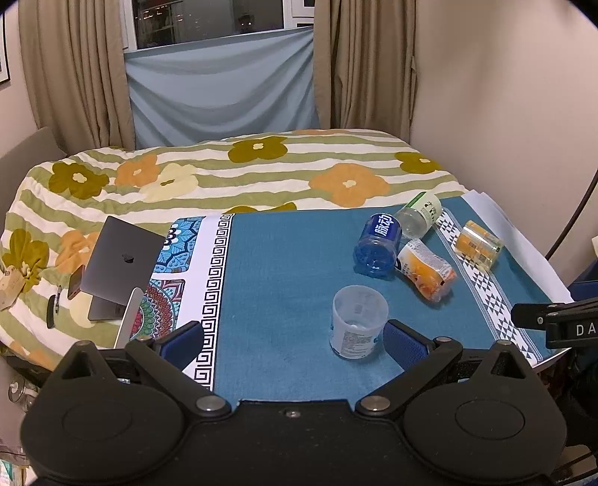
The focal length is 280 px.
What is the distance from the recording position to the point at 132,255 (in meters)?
0.661

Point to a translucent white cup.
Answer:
(357, 321)

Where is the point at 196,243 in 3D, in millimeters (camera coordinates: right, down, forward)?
(-174, -29, 479)

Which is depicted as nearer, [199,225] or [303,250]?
[303,250]

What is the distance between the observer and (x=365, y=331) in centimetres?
26.8

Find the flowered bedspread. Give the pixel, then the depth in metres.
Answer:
(225, 176), 1.006 metres

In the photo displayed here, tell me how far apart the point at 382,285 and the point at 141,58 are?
1644 mm

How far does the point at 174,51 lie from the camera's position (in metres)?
1.101

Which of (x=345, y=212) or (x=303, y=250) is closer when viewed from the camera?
(x=303, y=250)

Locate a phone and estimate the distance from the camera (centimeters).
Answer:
(74, 280), 65.5 centimeters

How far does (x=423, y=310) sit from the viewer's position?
0.360 metres

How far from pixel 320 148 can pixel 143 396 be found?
1205mm

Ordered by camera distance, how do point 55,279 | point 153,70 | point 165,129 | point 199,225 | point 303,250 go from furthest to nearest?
1. point 165,129
2. point 153,70
3. point 55,279
4. point 199,225
5. point 303,250

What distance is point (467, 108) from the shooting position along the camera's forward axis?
2.944 feet

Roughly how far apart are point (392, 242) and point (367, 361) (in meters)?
0.168

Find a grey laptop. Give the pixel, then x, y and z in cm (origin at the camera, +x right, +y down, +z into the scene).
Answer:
(119,261), at (-44.7, 0.7, 61.6)

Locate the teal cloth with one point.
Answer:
(284, 261)

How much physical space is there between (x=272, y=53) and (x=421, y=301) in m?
1.498

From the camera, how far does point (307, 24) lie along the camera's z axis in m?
1.135

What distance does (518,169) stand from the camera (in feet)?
2.379

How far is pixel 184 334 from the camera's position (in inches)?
4.65

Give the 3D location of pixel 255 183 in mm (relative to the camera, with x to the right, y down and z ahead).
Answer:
(-138, -271, 965)
